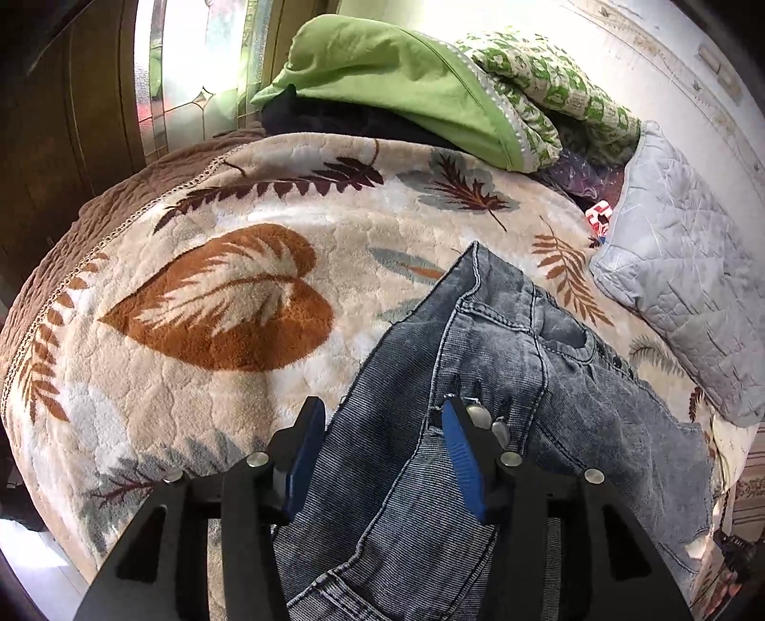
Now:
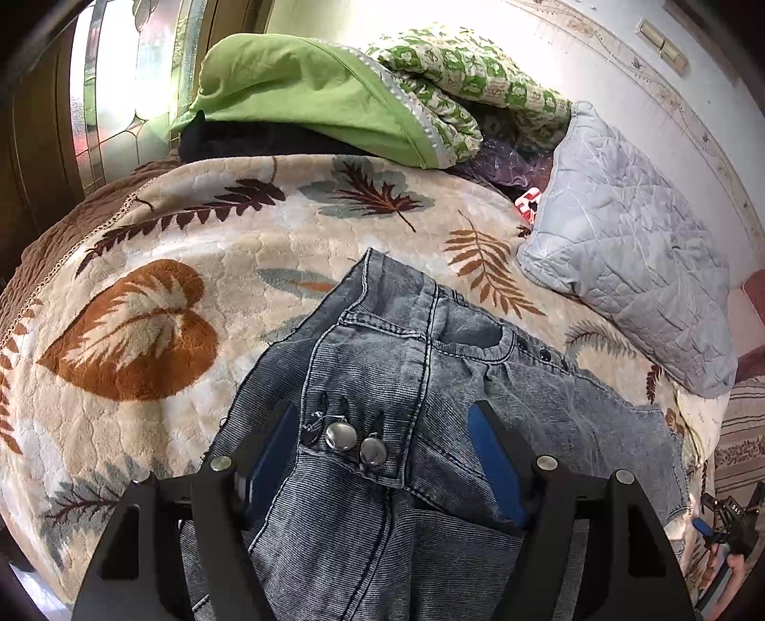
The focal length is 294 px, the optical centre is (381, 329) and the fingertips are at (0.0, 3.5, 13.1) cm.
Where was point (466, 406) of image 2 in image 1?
[574, 397]
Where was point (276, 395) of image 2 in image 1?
[403, 375]
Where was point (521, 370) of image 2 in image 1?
[603, 373]
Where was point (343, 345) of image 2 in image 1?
[472, 331]
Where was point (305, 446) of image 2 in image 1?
[437, 427]
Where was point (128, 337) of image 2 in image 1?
[229, 300]
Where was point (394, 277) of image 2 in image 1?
[498, 272]
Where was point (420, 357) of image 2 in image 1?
[534, 349]
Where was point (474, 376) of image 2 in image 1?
[577, 372]
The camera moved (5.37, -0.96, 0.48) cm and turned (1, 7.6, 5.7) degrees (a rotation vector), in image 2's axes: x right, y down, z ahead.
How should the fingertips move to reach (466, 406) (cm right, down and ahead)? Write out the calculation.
Match in image 1: (574, 397)
Lens distortion: too large to triangulate
Depth: about 16.0 cm
Right of the camera: about 4.9 cm
Down from the camera: about 4.4 cm
From the fingertips = (right, down, depth) - fingertips = (4.9, 4.4, 16.0) - (0.0, 3.5, 13.1) = (4.9, 0.9, 2.9) cm
Between the fingers? no
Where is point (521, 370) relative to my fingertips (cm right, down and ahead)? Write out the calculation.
Match in image 1: (603, 373)
Lens distortion: too large to triangulate
Depth: about 22.1 cm
Right of the camera: about 11.6 cm
Down from the camera: about 3.4 cm
From the fingertips = (right, down, depth) - fingertips = (11.6, 3.4, 22.1) - (0.0, 3.5, 13.1) = (11.6, -0.1, 9.0) cm
Between the fingers? no
